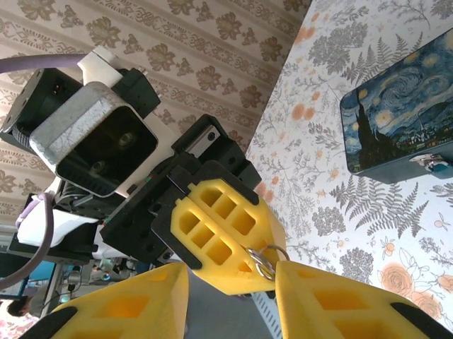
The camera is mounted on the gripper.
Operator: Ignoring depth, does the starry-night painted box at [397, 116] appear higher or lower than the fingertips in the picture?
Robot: higher
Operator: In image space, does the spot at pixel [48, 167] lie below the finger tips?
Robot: no
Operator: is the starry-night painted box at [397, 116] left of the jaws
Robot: no
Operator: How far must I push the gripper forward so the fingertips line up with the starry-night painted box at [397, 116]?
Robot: approx. 255mm
